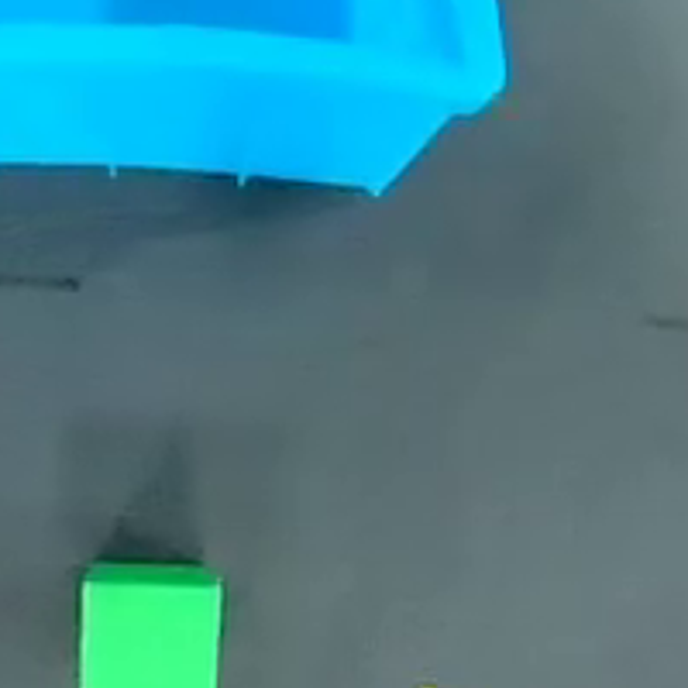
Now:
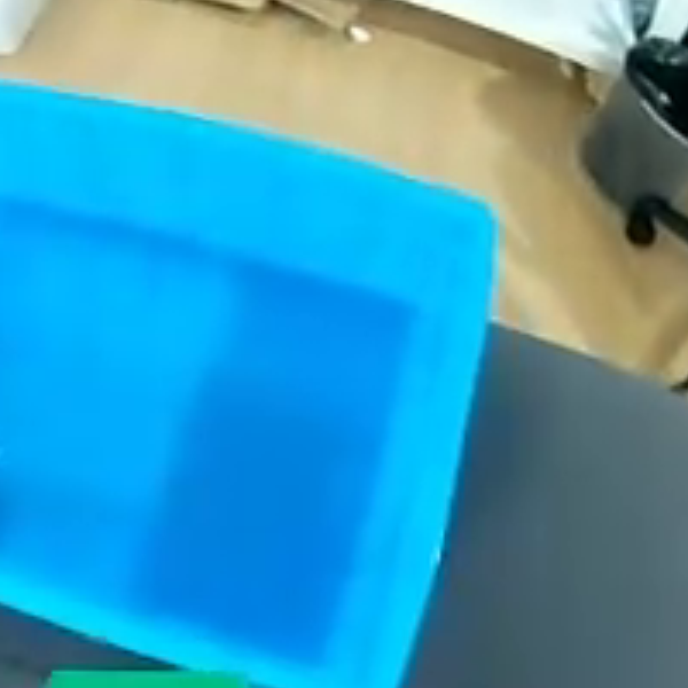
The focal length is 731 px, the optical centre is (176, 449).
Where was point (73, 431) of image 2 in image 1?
out of view
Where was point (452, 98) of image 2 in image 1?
out of view
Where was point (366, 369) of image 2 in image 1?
out of view
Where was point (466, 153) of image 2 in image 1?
out of view
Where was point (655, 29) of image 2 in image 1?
out of view
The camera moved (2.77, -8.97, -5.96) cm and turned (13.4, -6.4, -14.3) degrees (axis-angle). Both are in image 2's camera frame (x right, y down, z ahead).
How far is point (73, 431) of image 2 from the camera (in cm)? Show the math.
In image 1: out of view, so can't triangulate
Depth: about 27.4 cm
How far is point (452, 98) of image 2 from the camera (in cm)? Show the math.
In image 1: out of view, so can't triangulate
Depth: about 115.9 cm
